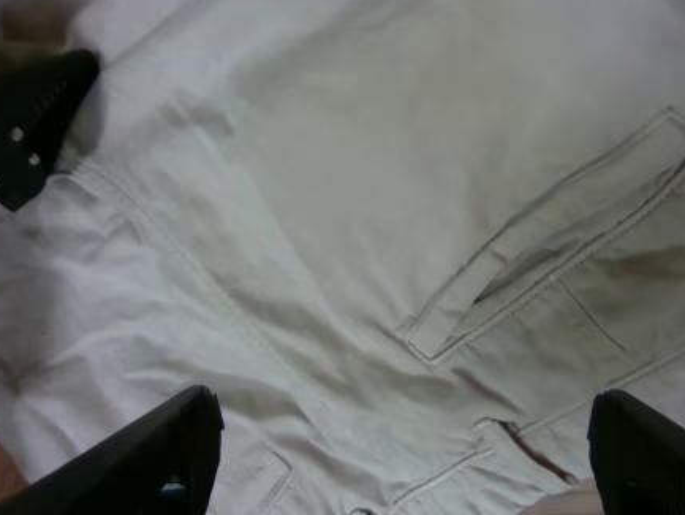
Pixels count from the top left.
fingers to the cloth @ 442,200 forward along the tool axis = 5.8 in.
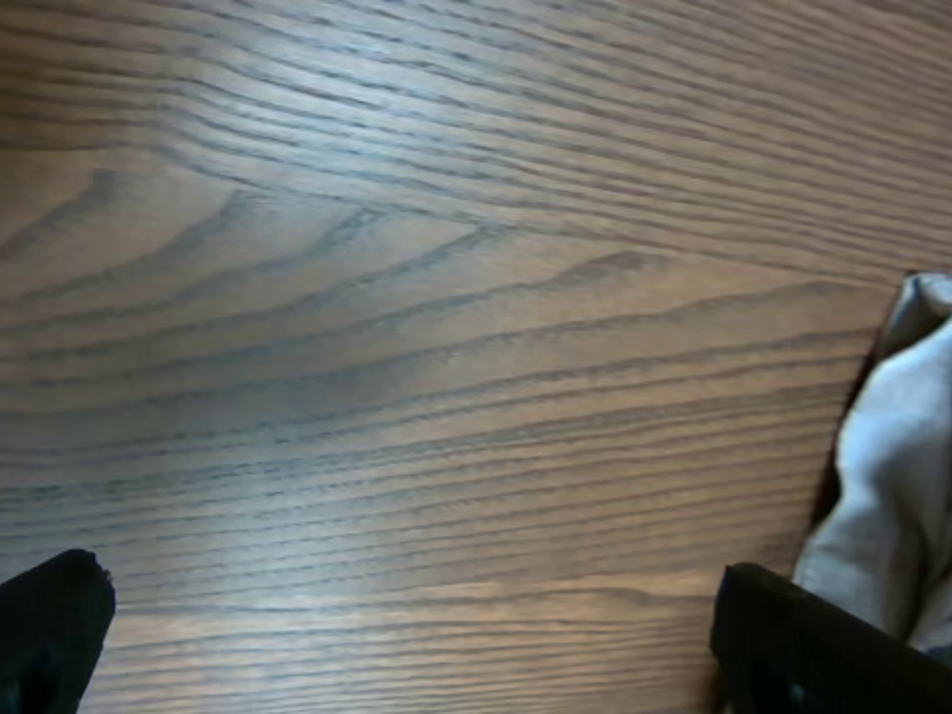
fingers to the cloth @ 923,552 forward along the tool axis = 5.7 in.
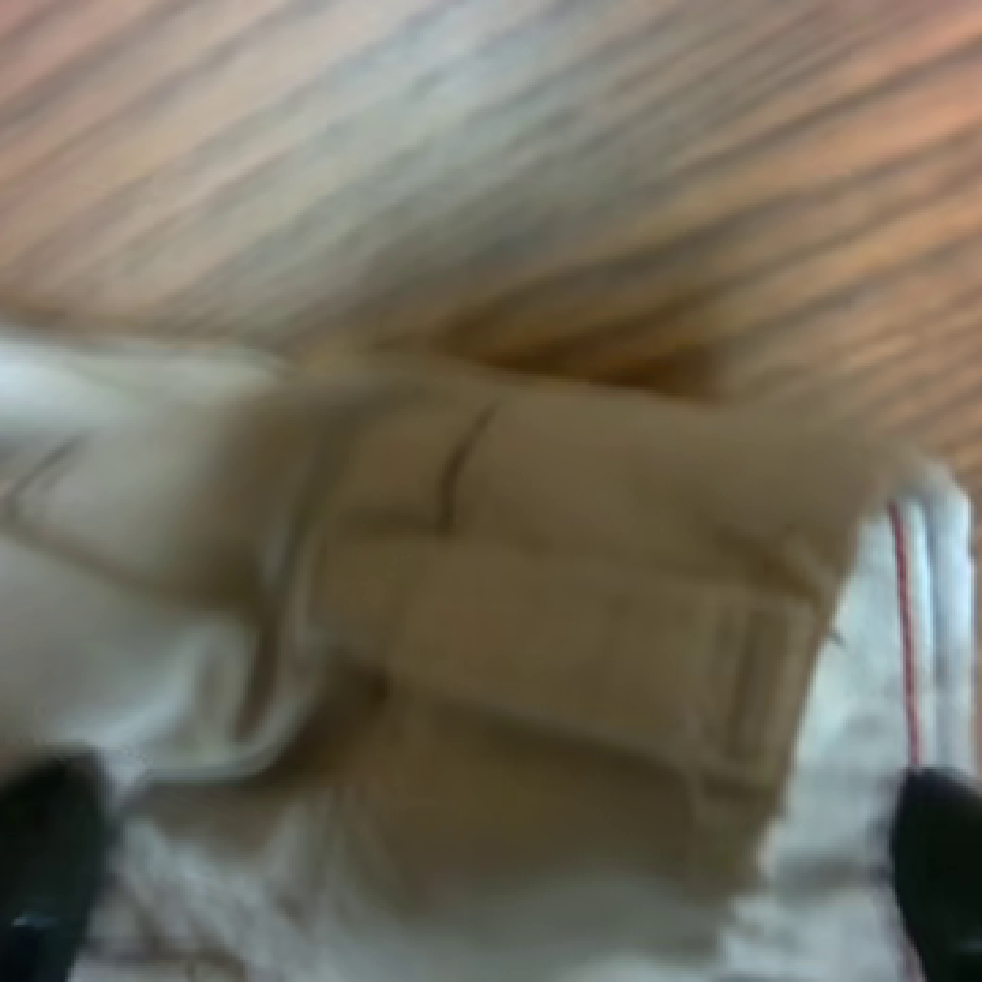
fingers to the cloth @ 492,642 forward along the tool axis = 1.6 in.
